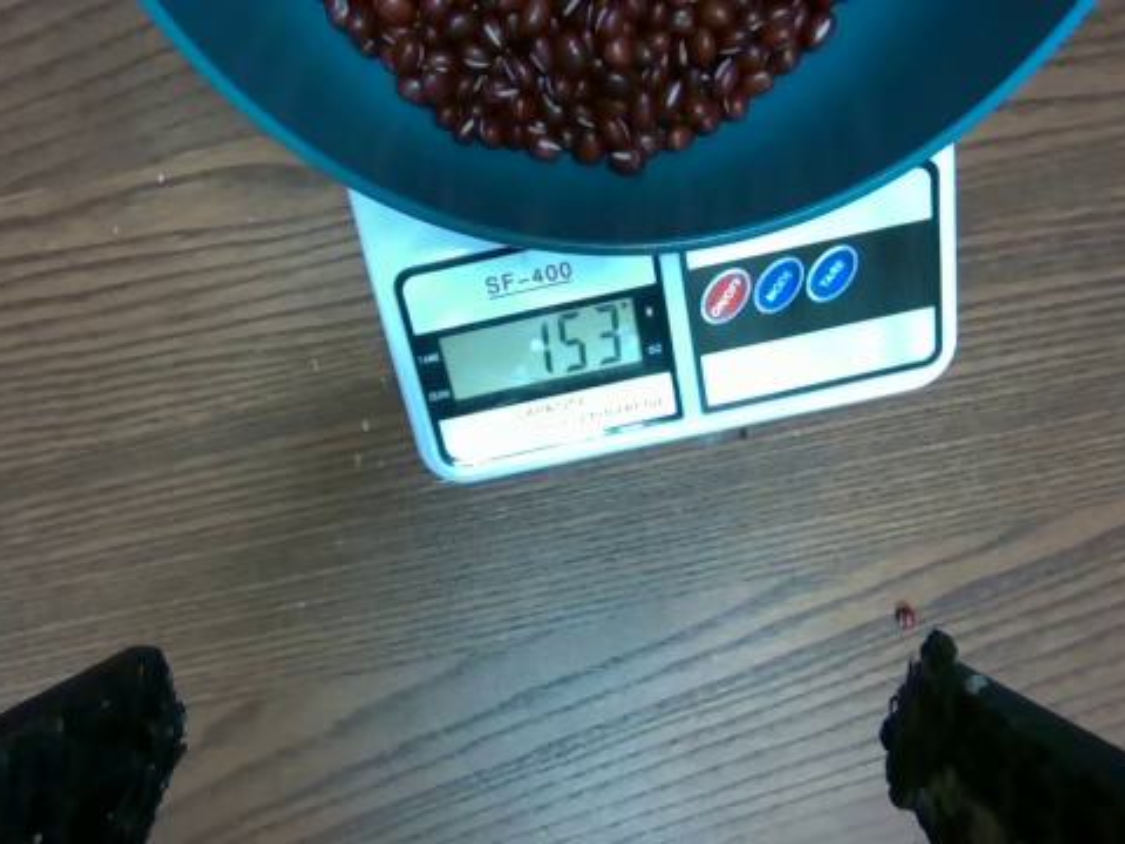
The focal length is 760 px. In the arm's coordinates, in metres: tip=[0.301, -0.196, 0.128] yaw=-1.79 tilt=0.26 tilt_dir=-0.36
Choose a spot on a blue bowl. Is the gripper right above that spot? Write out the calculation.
Blue bowl: pixel (919, 66)
Going straight down, the gripper lands at: (532, 457)
Gap right in the image ≈ 0.069 m
Gap up in the image ≈ 0.088 m
Image right, in the arm's axes = (cos(yaw), sin(yaw)) = (cos(-1.79), sin(-1.79)) = (-0.217, -0.976)
Image up, in the arm's axes = (-sin(yaw), cos(yaw)) = (0.976, -0.217)
Move = gap right × image right + gap up × image up = 0.069 × (-0.217, -0.976) + 0.088 × (0.976, -0.217) = (0.071, -0.086) m
Goal = tip + move = (0.301, -0.196) + (0.071, -0.086) = (0.372, -0.282) m
Length of the move = √(0.071² + (-0.086)²) = 0.112 m
Lined up (within 0.02 m)? 0.112 ≥ 0.02, so no
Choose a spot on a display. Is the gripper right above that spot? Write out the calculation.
Display: pixel (577, 341)
Going straight down, the gripper lands at: (532, 457)
Gap right in the image ≈ 0.012 m
Gap up in the image ≈ 0.033 m
Image right, in the arm's axes = (cos(yaw), sin(yaw)) = (cos(-1.79), sin(-1.79)) = (-0.217, -0.976)
Image up, in the arm's axes = (-sin(yaw), cos(yaw)) = (0.976, -0.217)
Move = gap right × image right + gap up × image up = 0.012 × (-0.217, -0.976) + 0.033 × (0.976, -0.217) = (0.030, -0.019) m
Goal = tip + move = (0.301, -0.196) + (0.030, -0.019) = (0.331, -0.215) m
Length of the move = √(0.030² + (-0.019)²) = 0.036 m
Lined up (within 0.02 m)? 0.036 ≥ 0.02, so no
